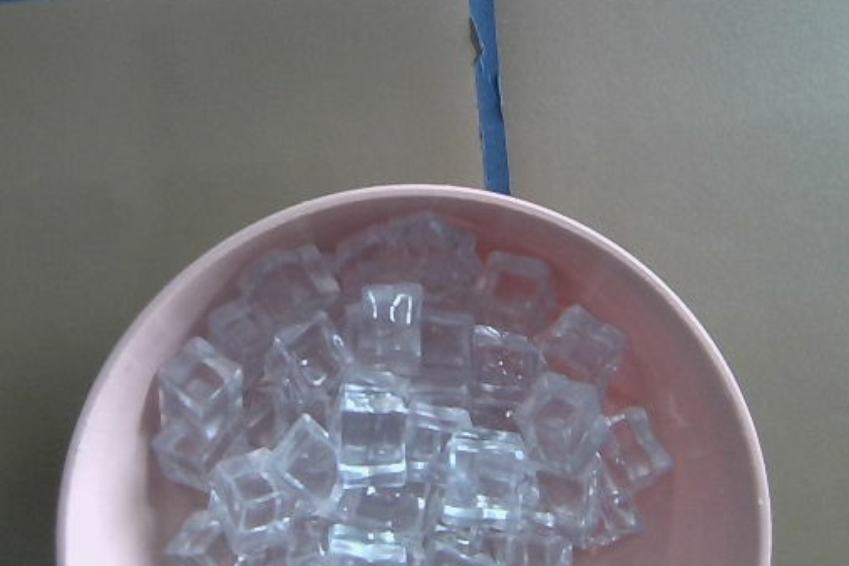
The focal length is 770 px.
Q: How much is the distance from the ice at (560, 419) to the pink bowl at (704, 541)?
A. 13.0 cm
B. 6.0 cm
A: B
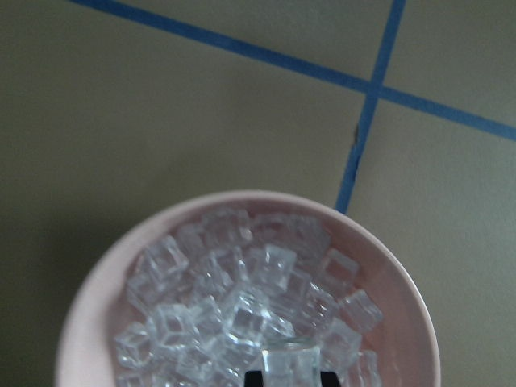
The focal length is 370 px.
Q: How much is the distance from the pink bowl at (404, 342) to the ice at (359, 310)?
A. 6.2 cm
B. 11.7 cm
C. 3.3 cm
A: C
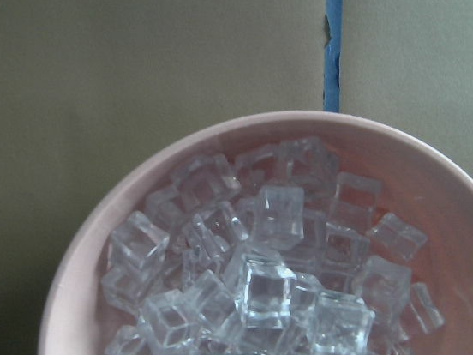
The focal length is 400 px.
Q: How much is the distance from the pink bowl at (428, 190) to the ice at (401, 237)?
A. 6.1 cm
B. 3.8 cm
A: B
